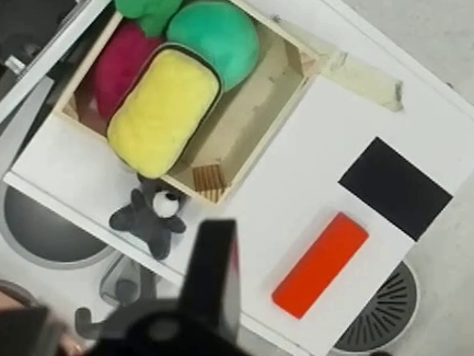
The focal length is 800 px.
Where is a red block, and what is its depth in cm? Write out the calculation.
Pixel: (321, 266)
Endpoints: (282, 311), (355, 222)
Apparent size = √((355 - 282)² + (311 - 222)²) = 115 px
Actual size ≈ 9.2 cm
Depth = focal length · actual size / apparent size = 800 · 9.2 / 115 = 64.0 cm
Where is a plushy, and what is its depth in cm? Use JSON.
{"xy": [164, 112], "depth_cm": 49.3}
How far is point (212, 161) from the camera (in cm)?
60.5
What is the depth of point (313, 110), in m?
0.614
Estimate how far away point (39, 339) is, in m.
0.110
